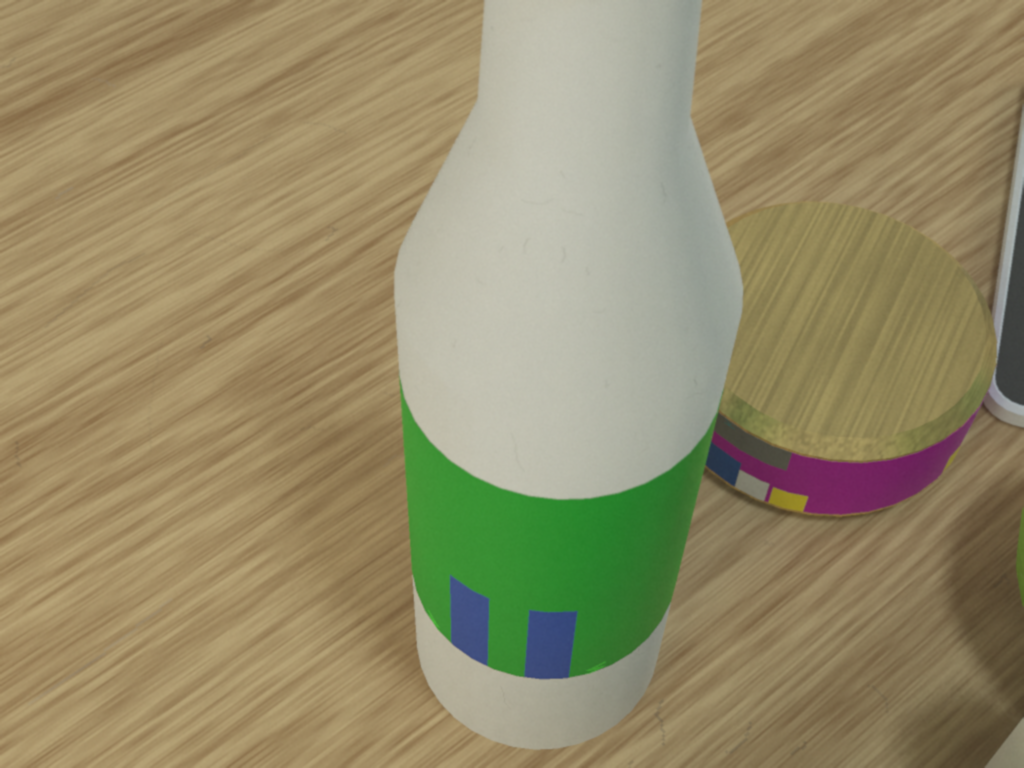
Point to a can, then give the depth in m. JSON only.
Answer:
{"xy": [847, 360], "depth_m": 0.375}

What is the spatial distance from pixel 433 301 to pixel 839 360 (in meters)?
0.167

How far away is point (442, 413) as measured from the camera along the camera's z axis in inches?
9.89

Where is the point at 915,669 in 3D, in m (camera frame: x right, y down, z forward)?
(0.099, 0.070, 0.365)

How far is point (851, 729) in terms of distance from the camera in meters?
0.356

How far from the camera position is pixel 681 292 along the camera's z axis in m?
0.231

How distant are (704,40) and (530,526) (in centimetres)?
27.5

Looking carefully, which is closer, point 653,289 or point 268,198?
point 653,289

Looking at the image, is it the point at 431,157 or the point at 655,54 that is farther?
the point at 431,157

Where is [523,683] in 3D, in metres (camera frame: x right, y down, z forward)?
(0.002, 0.065, 0.321)

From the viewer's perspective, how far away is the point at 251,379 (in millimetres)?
410

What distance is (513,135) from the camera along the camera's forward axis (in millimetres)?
211

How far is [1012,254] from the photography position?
0.433 m

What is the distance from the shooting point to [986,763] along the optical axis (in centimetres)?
35.1

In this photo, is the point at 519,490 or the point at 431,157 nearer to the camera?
the point at 519,490

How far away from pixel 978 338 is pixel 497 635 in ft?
0.515

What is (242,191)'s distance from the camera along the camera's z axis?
45.0cm

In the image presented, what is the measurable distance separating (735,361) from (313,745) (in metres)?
0.140
